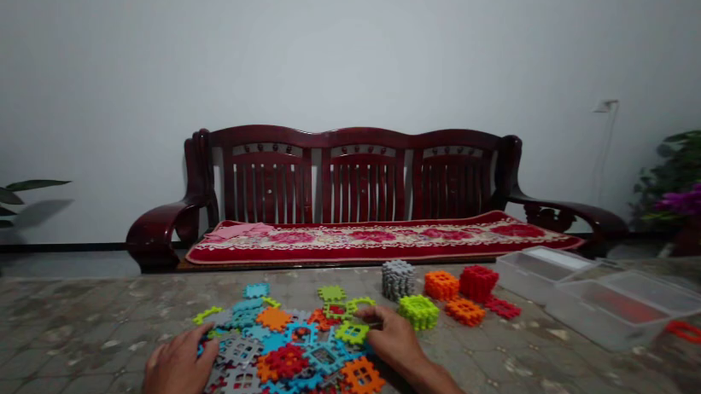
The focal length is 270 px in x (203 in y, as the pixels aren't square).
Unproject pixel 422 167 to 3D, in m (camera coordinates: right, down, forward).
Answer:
(0.386, -0.208, 1.555)

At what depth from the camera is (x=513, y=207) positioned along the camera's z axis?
5.182ft

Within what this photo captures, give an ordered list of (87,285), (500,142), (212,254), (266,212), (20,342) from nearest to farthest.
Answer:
(20,342), (87,285), (212,254), (266,212), (500,142)

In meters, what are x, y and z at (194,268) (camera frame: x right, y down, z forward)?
(-0.532, 0.323, 0.842)

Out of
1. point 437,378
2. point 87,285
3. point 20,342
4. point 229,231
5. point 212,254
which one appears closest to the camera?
point 437,378

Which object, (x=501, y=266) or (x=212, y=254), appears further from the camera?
(x=212, y=254)

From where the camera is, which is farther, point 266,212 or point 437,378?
point 266,212

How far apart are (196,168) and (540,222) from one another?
1743mm

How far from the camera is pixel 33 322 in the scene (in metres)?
0.40

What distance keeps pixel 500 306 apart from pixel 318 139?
3.860ft

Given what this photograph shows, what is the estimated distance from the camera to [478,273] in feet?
1.87

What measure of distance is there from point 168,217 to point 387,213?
1.08 m

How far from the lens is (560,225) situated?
1.35 m

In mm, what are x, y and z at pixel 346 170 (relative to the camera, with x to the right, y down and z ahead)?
(-30, -184, 1466)

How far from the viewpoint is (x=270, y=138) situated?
4.420 ft

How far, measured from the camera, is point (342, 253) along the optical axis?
971 millimetres

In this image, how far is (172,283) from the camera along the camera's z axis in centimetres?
54.5

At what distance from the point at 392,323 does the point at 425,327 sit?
0.417ft

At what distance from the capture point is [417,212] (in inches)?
61.97

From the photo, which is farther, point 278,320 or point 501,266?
point 501,266

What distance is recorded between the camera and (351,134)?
1451mm

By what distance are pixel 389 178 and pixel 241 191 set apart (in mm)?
795

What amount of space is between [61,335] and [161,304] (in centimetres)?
14.8
